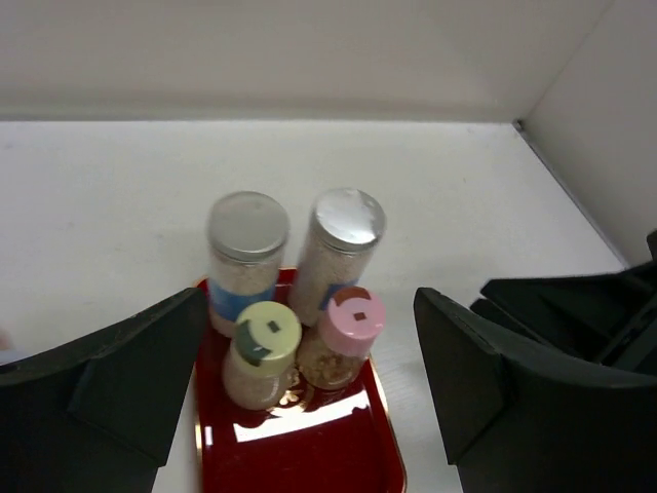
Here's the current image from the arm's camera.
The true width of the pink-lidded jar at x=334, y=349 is 1.9 inches.
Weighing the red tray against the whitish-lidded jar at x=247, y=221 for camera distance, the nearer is the whitish-lidded jar.
